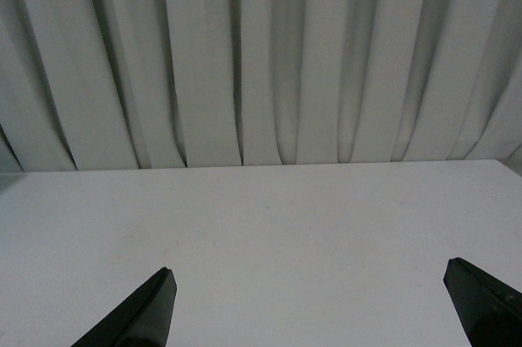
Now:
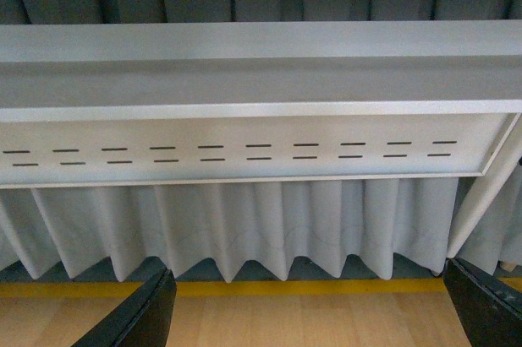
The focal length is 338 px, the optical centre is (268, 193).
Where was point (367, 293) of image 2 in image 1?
hidden
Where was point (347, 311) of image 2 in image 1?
hidden
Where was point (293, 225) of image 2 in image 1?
hidden
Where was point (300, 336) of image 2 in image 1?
hidden
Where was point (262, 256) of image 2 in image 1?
hidden
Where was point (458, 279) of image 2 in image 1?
on the gripper
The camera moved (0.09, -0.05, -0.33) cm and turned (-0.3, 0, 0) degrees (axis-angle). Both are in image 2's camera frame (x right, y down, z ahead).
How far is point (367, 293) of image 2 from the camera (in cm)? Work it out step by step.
In image 1: hidden, so can't triangulate
Depth ≈ 85.3 cm
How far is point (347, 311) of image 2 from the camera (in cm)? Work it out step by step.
In image 1: hidden, so can't triangulate
Depth ≈ 80.7 cm
